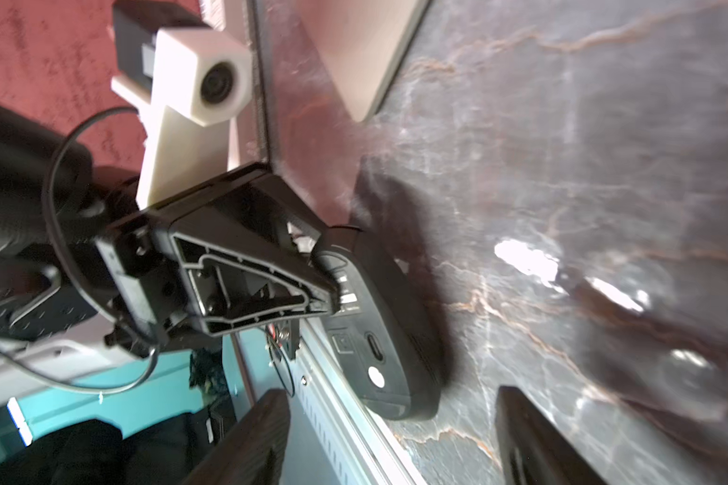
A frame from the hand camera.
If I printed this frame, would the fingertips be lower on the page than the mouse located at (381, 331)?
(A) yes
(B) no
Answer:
A
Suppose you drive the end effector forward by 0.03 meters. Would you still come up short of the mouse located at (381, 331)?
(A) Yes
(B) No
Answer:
A
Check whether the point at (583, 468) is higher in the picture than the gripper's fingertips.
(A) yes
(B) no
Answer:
B
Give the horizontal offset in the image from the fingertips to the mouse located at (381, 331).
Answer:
left: 0.003 meters
